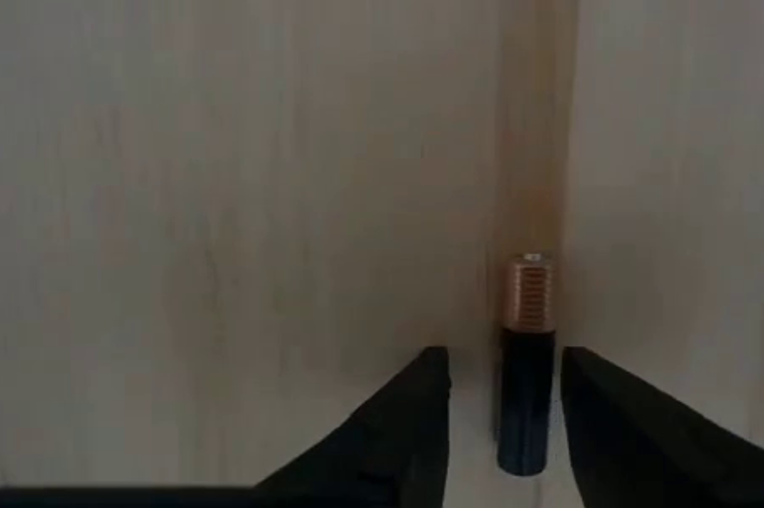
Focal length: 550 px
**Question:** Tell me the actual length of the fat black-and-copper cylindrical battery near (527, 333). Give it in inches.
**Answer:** About 1.8 in.

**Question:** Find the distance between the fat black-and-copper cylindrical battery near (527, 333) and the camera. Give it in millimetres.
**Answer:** It's about 104 mm away.

